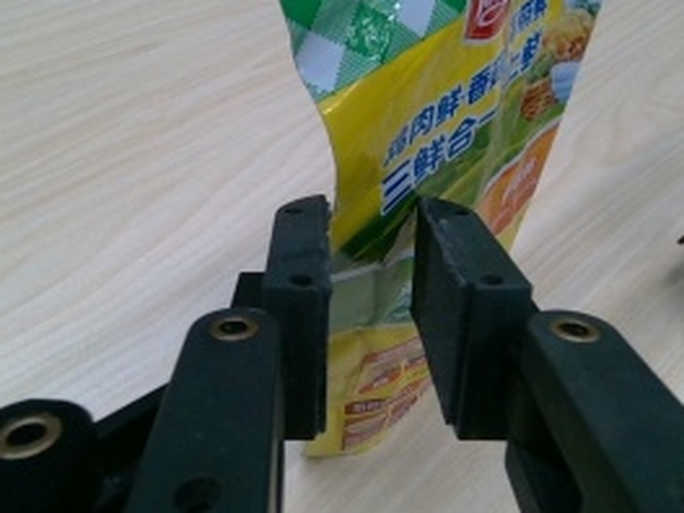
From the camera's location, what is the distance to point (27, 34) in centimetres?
35.5

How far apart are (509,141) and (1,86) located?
0.312m

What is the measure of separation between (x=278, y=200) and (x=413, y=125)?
0.200 meters

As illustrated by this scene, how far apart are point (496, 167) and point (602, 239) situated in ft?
0.599

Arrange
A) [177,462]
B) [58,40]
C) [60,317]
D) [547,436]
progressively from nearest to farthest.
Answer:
[177,462]
[547,436]
[60,317]
[58,40]

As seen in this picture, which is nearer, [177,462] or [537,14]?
[177,462]

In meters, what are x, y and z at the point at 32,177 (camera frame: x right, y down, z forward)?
(-0.161, -0.041, 0.288)

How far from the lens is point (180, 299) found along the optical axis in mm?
255

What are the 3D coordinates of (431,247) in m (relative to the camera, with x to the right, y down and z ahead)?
(0.015, -0.002, 0.098)

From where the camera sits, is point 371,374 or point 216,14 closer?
point 371,374

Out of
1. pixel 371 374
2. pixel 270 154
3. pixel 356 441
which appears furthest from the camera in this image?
pixel 270 154

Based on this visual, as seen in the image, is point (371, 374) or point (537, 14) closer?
point (537, 14)

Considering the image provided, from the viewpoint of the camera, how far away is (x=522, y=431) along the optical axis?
0.263ft

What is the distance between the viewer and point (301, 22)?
8.7 cm

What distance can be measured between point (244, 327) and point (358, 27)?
4.9cm

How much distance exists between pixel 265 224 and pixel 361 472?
0.420ft

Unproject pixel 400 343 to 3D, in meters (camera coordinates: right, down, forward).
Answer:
(0.017, 0.025, 0.162)

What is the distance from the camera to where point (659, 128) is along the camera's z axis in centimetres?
35.6

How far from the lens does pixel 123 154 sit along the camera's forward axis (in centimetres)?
30.2

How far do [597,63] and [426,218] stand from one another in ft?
1.161

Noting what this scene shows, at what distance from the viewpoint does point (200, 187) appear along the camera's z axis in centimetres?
29.4

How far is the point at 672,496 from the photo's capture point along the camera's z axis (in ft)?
0.166

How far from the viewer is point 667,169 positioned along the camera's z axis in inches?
13.17
